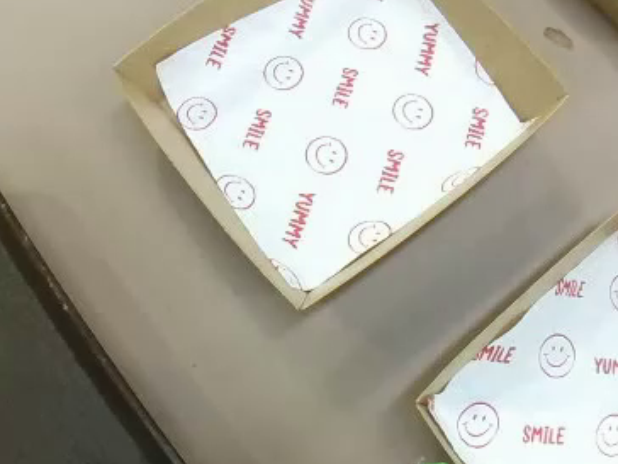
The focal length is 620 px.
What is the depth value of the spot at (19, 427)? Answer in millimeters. Estimated at 231 mm.
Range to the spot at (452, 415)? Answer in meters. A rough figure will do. I'd estimate 0.23 m.
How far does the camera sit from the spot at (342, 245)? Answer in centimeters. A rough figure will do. Its depth is about 25 cm.
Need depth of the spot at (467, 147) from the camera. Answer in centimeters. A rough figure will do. Around 26 cm.
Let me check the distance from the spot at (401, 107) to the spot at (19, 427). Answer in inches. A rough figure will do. Straight line: 8 in.
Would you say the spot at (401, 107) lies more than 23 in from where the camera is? no
